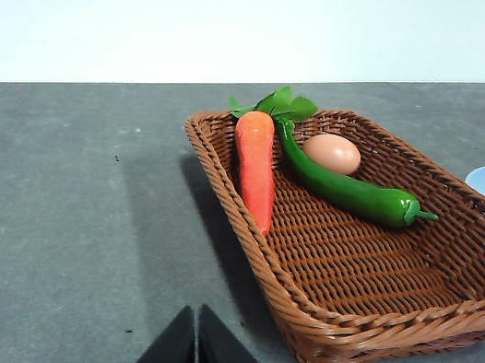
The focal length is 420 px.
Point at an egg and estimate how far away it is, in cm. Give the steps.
Location: (331, 153)
Endpoints: (309, 138), (358, 166)
Size in pixels = sqrt((358 - 309)^2 + (166 - 138)^2) = 56 px
True size: about 5.6 cm
Depth = focal length * true size / size in pixels = 420 * 5.6 / 56 = 42.0 cm
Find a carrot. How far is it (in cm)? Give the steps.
Location: (256, 169)
Endpoints: (240, 174), (273, 174)
Size in pixels = 273 - 240 = 33 px
True size: about 2.9 cm
Depth = focal length * true size / size in pixels = 420 * 2.9 / 33 = 36.9 cm
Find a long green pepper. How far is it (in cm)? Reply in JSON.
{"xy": [347, 190], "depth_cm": 37.0}
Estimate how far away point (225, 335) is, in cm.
10.0
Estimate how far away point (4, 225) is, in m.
0.357
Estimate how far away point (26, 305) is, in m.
0.283
